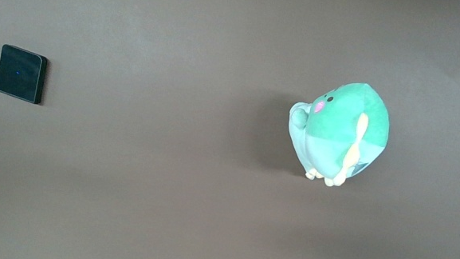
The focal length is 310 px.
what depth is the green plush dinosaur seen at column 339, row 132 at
379 mm, roughly.
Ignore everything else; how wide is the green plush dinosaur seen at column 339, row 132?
Approximately 109 mm.
